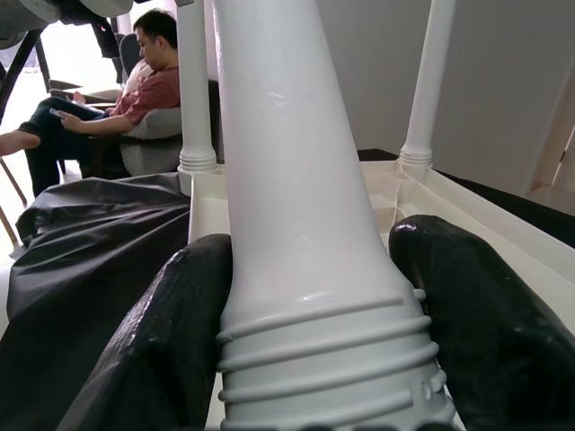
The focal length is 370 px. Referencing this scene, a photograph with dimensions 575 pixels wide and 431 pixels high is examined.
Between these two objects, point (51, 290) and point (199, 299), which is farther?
point (51, 290)

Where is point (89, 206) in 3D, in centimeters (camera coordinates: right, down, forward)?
(-23.0, -0.6, 41.7)

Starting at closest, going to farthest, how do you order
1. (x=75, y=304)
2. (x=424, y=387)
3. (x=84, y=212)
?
(x=424, y=387), (x=75, y=304), (x=84, y=212)

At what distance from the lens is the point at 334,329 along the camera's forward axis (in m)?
0.064

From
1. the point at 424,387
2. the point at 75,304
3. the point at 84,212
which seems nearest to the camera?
the point at 424,387

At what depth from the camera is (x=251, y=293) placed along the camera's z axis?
0.071 metres

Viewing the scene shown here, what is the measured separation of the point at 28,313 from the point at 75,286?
0.129 feet

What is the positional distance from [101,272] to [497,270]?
32.7 cm

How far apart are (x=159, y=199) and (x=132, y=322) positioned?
435 millimetres

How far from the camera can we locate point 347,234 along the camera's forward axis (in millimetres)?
76

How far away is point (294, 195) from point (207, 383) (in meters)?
0.040

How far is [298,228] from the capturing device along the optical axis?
7.6 cm

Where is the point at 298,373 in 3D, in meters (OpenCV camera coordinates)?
(0.002, 0.027, 0.061)

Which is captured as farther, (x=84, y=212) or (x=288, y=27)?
(x=84, y=212)

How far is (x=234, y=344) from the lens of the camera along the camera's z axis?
68mm

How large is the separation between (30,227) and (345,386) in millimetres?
436

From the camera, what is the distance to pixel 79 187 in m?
0.444

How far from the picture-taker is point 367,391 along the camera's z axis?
61 mm

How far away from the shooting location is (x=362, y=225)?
78mm

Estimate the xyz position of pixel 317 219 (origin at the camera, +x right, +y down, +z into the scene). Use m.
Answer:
(0.006, 0.002, 0.076)

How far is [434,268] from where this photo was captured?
0.236ft

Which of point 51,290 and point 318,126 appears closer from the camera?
point 318,126

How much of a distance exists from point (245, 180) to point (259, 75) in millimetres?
26
